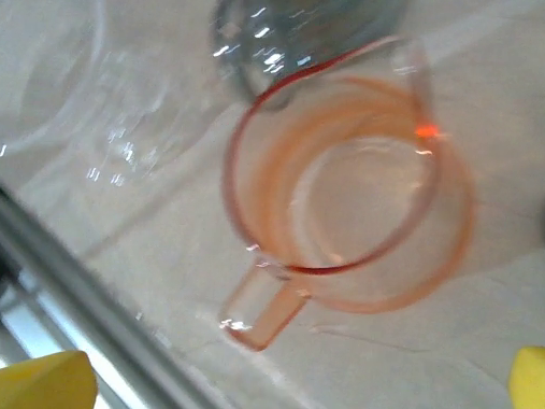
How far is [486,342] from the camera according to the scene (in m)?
0.187

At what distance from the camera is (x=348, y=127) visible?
0.773 ft

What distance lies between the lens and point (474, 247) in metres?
0.198

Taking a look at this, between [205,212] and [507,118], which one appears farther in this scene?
[205,212]

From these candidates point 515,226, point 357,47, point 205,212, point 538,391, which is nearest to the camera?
point 538,391

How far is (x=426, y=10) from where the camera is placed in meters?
0.233

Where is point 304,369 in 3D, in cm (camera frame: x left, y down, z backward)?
(-1.7, 8.6, -21.7)

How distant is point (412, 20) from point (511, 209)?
11.8cm

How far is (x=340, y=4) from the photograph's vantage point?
199mm

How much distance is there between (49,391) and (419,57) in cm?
22.5

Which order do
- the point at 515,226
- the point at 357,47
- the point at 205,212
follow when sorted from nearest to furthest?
1. the point at 515,226
2. the point at 357,47
3. the point at 205,212

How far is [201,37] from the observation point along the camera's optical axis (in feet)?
0.956

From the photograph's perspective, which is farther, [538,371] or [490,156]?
[490,156]

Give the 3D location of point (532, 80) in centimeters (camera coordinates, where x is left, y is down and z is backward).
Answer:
(-12.9, -6.2, -20.4)

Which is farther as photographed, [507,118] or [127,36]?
[127,36]

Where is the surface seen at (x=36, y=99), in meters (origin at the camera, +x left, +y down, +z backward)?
(0.188, -0.083, -0.344)

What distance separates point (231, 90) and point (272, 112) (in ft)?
0.114

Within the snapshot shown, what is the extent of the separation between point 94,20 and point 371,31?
0.232m

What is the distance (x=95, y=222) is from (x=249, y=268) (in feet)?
0.401

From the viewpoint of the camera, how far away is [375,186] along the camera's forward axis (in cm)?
22.2

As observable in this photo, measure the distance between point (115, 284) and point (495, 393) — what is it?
0.734ft

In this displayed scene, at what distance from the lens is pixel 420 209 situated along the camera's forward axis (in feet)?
0.692

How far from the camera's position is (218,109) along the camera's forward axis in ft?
0.896
